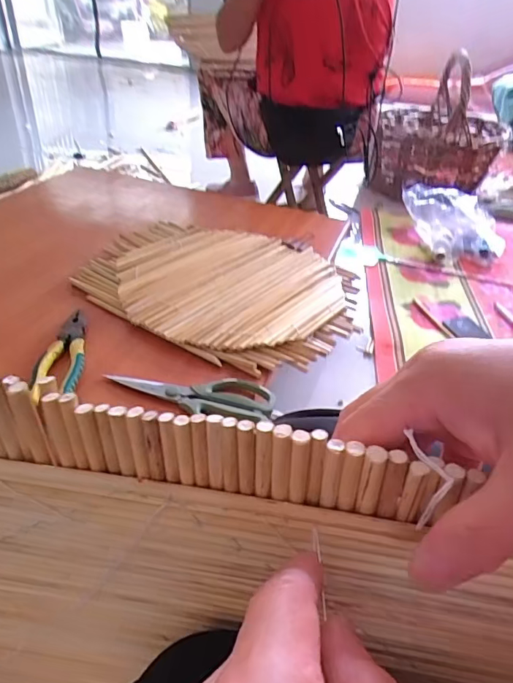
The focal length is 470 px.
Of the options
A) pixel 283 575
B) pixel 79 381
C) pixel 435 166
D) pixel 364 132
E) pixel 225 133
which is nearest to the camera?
pixel 283 575

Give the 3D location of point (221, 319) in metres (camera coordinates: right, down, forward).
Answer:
(-0.049, -0.031, 0.647)

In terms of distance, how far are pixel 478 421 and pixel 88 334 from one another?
1.801 feet

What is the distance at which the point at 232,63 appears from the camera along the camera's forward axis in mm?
1254

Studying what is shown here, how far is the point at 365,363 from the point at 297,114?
0.603 metres

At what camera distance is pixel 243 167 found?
1.410 metres

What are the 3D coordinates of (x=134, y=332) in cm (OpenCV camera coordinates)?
(-16.7, -1.3, 64.2)

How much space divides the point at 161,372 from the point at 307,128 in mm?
801

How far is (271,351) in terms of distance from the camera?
0.615m

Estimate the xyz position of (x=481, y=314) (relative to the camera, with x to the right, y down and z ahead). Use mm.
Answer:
(553, -67, 1151)

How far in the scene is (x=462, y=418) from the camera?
164 millimetres

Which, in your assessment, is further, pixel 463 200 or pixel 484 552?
pixel 463 200

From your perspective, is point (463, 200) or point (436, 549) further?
point (463, 200)

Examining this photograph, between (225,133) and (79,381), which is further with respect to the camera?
(225,133)

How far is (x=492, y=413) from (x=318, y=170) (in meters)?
1.318

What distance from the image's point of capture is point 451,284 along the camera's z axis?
1.253 m

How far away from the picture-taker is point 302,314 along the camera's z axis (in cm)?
66.8

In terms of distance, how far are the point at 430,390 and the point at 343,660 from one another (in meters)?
0.092

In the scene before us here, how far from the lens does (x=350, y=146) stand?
1215 millimetres

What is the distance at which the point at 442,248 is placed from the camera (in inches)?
52.08

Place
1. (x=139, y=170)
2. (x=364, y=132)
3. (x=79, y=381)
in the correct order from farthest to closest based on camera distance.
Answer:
(x=139, y=170), (x=364, y=132), (x=79, y=381)

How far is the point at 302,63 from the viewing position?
3.487 ft

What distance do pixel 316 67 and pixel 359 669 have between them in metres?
1.175
